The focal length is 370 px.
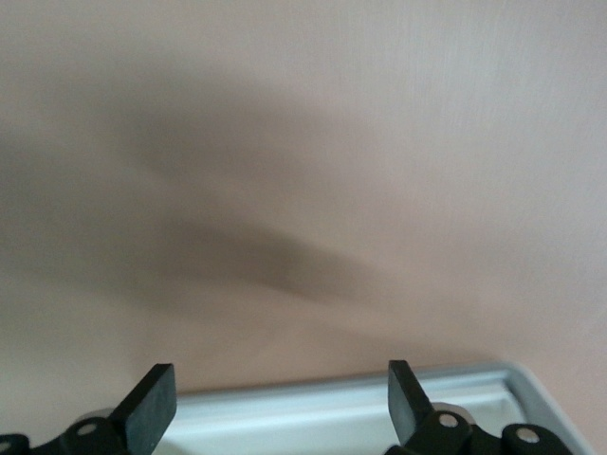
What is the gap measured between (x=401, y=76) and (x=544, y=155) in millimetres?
90

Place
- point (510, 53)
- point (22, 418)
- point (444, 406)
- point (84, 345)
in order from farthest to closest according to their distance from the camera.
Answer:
point (22, 418) > point (84, 345) > point (444, 406) > point (510, 53)

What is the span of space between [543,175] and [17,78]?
0.286 metres

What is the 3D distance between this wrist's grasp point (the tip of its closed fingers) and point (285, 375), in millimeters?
110

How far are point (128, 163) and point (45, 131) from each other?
0.047 metres

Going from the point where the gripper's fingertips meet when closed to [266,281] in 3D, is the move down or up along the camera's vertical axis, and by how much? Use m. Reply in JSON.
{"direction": "up", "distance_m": 0.031}

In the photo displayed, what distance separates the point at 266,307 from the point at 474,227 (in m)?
0.138

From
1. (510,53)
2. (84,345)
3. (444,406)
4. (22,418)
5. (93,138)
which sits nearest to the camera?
(510,53)

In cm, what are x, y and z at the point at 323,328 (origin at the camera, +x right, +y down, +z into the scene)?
(1.2, 6.5, 24.7)

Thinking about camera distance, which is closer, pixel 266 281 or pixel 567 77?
pixel 567 77

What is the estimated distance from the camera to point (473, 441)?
99 mm

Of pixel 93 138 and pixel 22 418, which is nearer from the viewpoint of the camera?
pixel 93 138

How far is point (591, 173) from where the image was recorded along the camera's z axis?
20.0 cm

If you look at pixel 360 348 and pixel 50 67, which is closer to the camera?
pixel 50 67

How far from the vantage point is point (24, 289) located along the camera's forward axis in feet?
0.791

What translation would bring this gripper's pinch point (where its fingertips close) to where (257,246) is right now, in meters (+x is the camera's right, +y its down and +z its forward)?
(-0.019, -0.053, 0.060)

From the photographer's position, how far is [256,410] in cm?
24.9

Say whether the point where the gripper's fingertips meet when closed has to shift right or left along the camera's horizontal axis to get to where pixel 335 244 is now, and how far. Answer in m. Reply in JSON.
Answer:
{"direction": "right", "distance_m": 0.028}

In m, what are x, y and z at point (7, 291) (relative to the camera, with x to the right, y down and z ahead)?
(-0.199, 0.040, 0.242)

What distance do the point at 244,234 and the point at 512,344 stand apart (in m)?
0.195

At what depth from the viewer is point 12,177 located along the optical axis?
0.211 metres

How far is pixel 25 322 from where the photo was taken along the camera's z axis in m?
0.252

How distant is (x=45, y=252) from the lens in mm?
230

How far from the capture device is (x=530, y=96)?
186 millimetres

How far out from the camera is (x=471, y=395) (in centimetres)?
23.9

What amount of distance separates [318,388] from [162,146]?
18.6cm

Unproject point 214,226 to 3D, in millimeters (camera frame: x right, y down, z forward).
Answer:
(-55, -3, 220)
